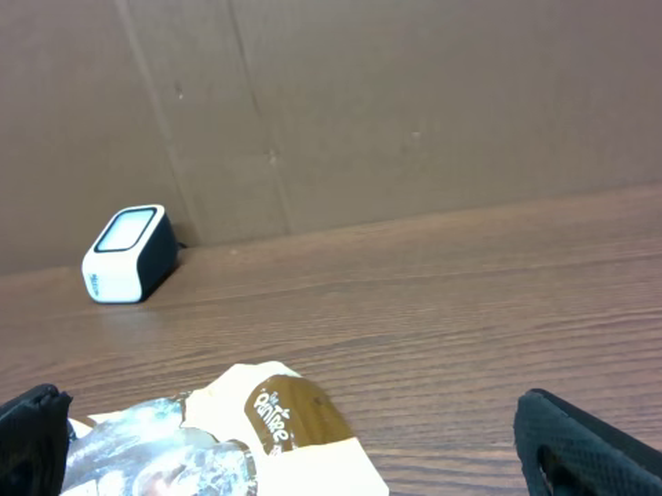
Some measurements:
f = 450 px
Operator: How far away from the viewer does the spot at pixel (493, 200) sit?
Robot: 60 cm
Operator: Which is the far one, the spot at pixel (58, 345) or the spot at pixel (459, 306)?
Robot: the spot at pixel (58, 345)
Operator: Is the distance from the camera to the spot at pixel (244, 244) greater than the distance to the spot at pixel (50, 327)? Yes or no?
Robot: yes
